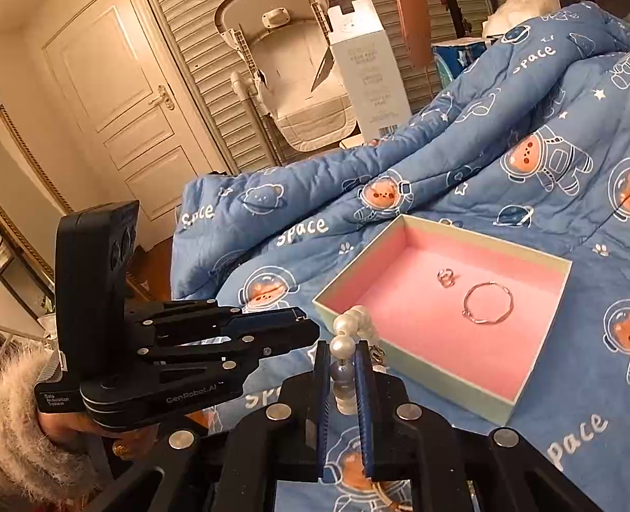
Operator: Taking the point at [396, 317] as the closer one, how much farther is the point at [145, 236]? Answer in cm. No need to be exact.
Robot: 201
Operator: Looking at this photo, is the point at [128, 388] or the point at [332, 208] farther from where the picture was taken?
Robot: point at [332, 208]
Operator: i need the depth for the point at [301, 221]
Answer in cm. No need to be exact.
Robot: 43
